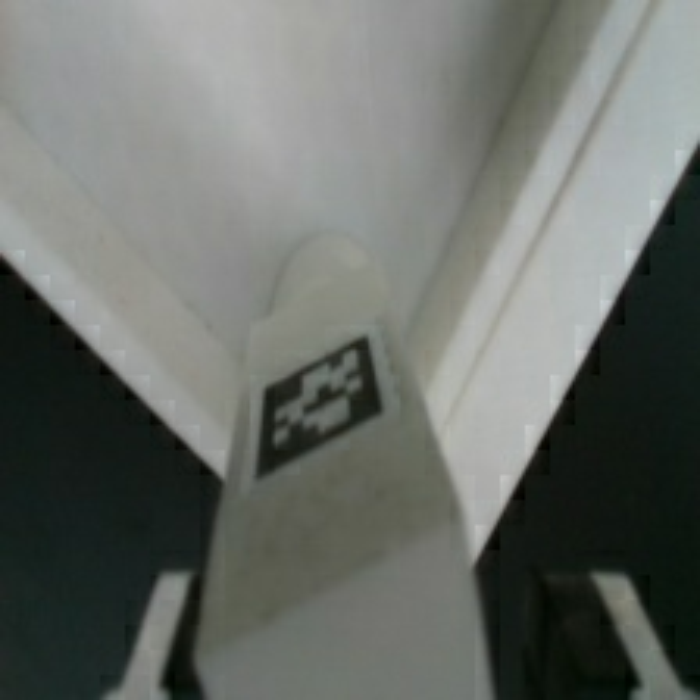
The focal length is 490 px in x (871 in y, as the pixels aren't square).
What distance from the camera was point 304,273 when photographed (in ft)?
0.427

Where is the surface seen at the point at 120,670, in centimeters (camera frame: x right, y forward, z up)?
(-7.6, 16.1, -6.0)

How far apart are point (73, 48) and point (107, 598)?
0.304ft

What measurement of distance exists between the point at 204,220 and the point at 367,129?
0.046m

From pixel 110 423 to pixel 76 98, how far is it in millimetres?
52

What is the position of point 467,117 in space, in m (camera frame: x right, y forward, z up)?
(0.030, 0.132, 0.034)

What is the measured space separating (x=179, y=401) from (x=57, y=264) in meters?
0.031

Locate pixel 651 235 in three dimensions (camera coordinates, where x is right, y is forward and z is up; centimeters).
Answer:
(8.6, 14.4, 1.8)

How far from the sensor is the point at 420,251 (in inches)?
5.47

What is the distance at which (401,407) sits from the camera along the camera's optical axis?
0.069m

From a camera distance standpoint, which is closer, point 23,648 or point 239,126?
point 239,126

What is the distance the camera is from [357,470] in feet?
0.212

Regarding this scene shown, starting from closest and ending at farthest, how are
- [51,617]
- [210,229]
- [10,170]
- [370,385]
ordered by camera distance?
[370,385], [10,170], [210,229], [51,617]

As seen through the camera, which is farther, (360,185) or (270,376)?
(360,185)

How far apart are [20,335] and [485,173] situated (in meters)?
0.131

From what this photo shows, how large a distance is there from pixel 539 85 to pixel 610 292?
0.107ft

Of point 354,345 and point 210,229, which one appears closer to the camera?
point 354,345

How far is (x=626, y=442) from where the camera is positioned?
0.515ft

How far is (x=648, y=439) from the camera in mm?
158

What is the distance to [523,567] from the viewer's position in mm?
164

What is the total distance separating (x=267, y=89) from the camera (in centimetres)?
12.8

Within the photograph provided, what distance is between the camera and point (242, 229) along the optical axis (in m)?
0.135

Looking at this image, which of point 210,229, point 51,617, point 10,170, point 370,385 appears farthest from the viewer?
point 51,617
